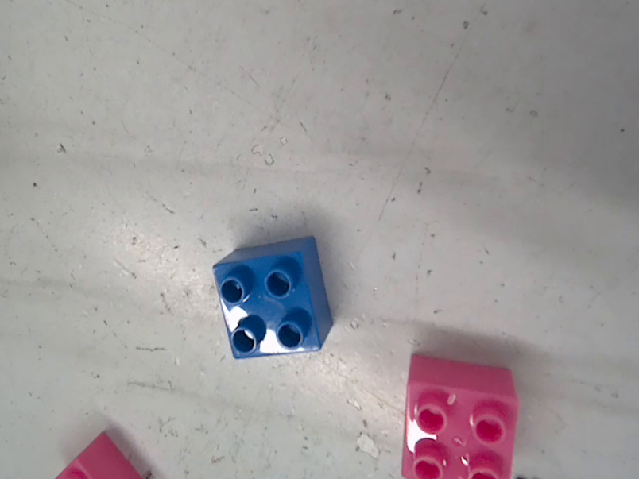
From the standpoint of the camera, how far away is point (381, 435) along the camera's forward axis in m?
0.198

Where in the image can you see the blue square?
(273, 297)

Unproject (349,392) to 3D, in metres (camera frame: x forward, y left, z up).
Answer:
(0.197, -0.009, -0.051)

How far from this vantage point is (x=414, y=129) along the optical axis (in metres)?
0.173

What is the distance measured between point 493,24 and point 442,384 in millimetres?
102

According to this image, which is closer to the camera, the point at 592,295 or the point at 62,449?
the point at 592,295

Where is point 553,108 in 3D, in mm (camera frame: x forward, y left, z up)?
(163, -68, 36)

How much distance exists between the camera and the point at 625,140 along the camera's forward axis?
0.529 feet

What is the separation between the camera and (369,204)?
0.594ft

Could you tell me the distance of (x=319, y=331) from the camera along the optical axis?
6.92 inches

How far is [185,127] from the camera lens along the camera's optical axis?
0.189 m

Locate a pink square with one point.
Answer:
[461,427]

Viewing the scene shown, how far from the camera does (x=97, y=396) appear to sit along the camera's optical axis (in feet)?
0.731

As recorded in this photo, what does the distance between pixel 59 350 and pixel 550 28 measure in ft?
0.705

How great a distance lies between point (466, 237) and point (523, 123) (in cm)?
3.7

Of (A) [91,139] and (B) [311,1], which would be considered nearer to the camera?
(B) [311,1]

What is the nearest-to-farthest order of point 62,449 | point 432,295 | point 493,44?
point 493,44
point 432,295
point 62,449

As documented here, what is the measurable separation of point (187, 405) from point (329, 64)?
13.4cm

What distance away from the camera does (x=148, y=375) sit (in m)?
0.215
